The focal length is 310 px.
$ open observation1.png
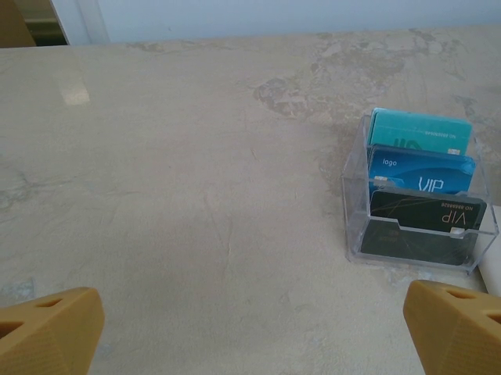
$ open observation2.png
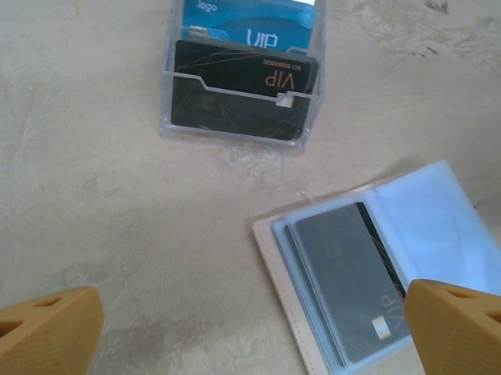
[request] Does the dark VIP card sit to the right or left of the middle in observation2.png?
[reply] right
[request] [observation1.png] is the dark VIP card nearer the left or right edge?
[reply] right
